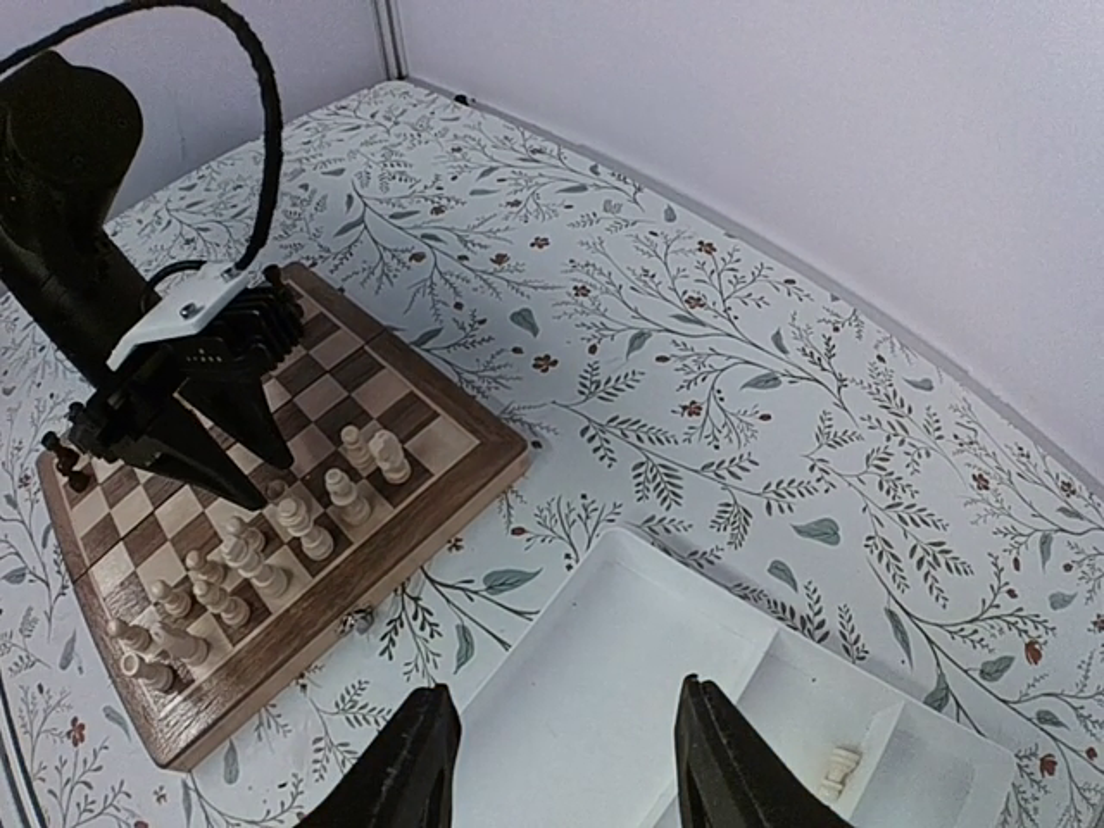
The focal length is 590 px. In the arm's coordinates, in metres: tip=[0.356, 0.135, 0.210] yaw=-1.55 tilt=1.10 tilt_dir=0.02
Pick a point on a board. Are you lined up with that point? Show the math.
Board: at (128, 530)
Spot straight below the gripper: (566, 768)
Offset right in the image ~ -0.280 m
Offset up in the image ~ 0.115 m
Image right, in the arm's axes = (cos(yaw), sin(yaw)) = (cos(-1.55), sin(-1.55)) = (0.021, -1.000)
Image up, in the arm's axes = (-sin(yaw), cos(yaw)) = (1.000, 0.021)
Move = offset right * image right + offset up * image up = -0.280 * (0.021, -1.000) + 0.115 * (1.000, 0.021) = (0.109, 0.282) m
New position = tip + move = (0.356, 0.135) + (0.109, 0.282) = (0.465, 0.417) m
Distance to move = sqrt(0.109**2 + 0.282**2) = 0.302 m
Lined up (within 0.02 m)? 0.302 >= 0.02, so no
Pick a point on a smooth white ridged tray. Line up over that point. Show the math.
Smooth white ridged tray: at (570, 725)
Spot straight below the gripper: (566, 768)
Offset right in the image ~ 0.002 m
Offset up in the image ~ 0.023 m
Image right, in the arm's axes = (cos(yaw), sin(yaw)) = (cos(-1.55), sin(-1.55)) = (0.021, -1.000)
Image up, in the arm's axes = (-sin(yaw), cos(yaw)) = (1.000, 0.021)
Move = offset right * image right + offset up * image up = 0.002 * (0.021, -1.000) + 0.023 * (1.000, 0.021) = (0.023, -0.002) m
New position = tip + move = (0.356, 0.135) + (0.023, -0.002) = (0.379, 0.133) m
Distance to move = sqrt(0.023**2 + (-0.002)**2) = 0.023 m
Lined up before the move (within 0.02 m)? 0.023 >= 0.02, so no
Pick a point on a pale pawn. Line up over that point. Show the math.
Pale pawn: at (385, 447)
Spot straight below the gripper: (566, 768)
Offset right in the image ~ -0.092 m
Offset up in the image ~ 0.155 m
Image right, in the arm's axes = (cos(yaw), sin(yaw)) = (cos(-1.55), sin(-1.55)) = (0.021, -1.000)
Image up, in the arm's axes = (-sin(yaw), cos(yaw)) = (1.000, 0.021)
Move = offset right * image right + offset up * image up = -0.092 * (0.021, -1.000) + 0.155 * (1.000, 0.021) = (0.153, 0.095) m
New position = tip + move = (0.356, 0.135) + (0.153, 0.095) = (0.509, 0.230) m
Distance to move = sqrt(0.153**2 + 0.095**2) = 0.180 m
Lined up before the move (within 0.02 m)? 0.180 >= 0.02, so no
